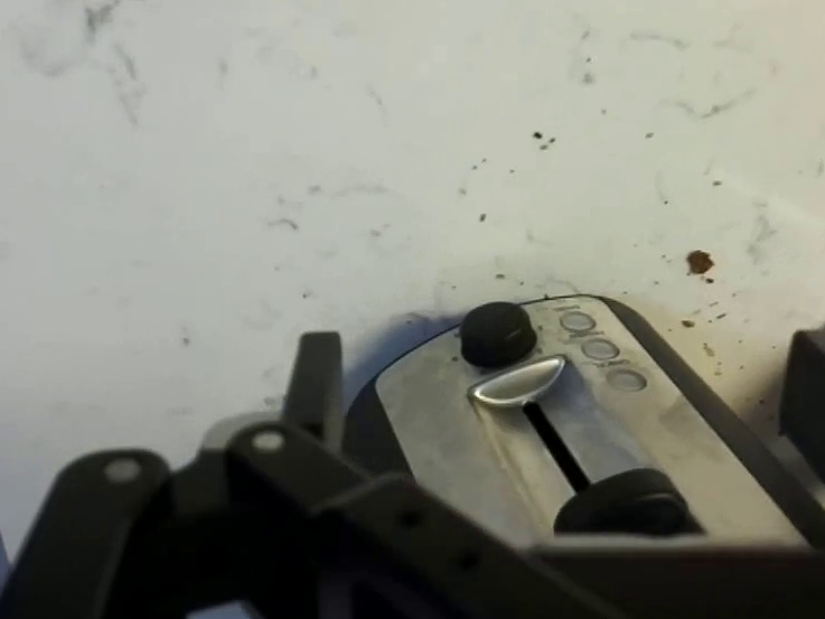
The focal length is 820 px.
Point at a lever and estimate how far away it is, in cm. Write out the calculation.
Pixel: (629, 503)
Edge pixels: (567, 500), (687, 503)
Size in the image = √((687 - 567)² + (503 - 500)²) = 120 px
Real size ≈ 3.3 cm
Distance = focal length · real size / size in the image = 820 · 3.3 / 120 = 22.6 cm
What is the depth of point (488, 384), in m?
0.30
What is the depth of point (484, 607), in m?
0.08
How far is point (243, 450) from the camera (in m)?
0.12
